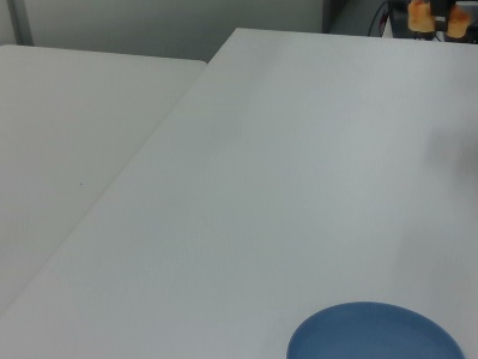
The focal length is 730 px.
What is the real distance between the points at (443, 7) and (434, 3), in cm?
2.4
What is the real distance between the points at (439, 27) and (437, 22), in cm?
0.9
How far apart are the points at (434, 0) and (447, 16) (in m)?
0.061
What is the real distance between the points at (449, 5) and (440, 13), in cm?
2.2
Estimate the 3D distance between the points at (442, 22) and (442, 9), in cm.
3.6
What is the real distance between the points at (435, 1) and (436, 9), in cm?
2.4
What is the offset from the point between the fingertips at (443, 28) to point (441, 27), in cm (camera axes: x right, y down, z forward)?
-1.0, 0.3, -1.9
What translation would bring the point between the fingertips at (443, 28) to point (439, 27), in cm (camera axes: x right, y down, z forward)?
-1.4, 0.3, -1.8
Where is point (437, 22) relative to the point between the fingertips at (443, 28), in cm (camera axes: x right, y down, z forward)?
-1.8, -0.4, -2.2
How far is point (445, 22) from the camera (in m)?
1.257
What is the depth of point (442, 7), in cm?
122.9
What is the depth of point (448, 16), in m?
1.255
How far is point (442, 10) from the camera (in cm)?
122.9
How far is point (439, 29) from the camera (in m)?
1.272
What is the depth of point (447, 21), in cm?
126.1
